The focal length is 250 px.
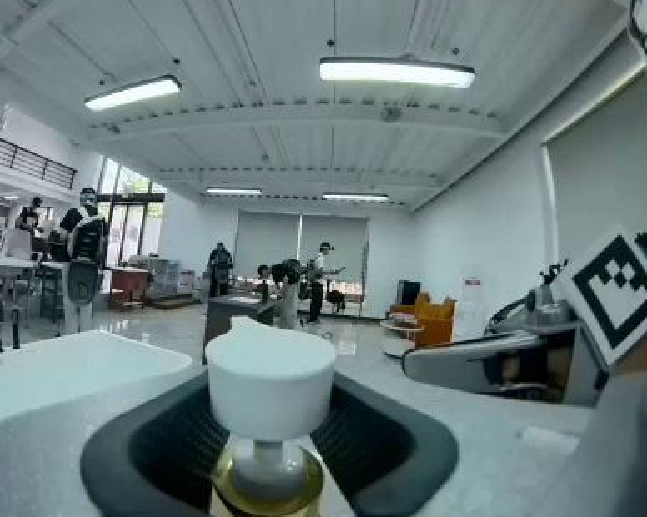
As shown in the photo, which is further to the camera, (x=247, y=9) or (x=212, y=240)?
(x=212, y=240)

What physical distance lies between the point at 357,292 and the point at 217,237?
365.4 centimetres

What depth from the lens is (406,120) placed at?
2.53 m

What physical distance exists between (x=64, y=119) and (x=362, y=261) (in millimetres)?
6407

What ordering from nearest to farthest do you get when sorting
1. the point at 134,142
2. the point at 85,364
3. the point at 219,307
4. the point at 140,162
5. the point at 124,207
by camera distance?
1. the point at 85,364
2. the point at 219,307
3. the point at 134,142
4. the point at 140,162
5. the point at 124,207

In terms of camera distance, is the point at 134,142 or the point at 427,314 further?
the point at 427,314

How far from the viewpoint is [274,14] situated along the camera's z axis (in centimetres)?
137.5

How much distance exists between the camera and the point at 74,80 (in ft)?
5.07

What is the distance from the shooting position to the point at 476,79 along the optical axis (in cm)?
197.4

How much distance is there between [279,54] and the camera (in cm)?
180.1

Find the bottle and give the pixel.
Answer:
[270,489]

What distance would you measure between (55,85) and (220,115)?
2.15m

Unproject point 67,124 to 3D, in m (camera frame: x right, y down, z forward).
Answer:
(-3.464, -1.875, 2.083)

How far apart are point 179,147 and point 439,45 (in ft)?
12.77

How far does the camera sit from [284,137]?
10.944ft

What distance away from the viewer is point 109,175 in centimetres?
512.6

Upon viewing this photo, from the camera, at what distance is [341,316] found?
6.22 m

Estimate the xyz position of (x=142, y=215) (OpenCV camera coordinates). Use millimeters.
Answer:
(-4538, -1055, 5264)
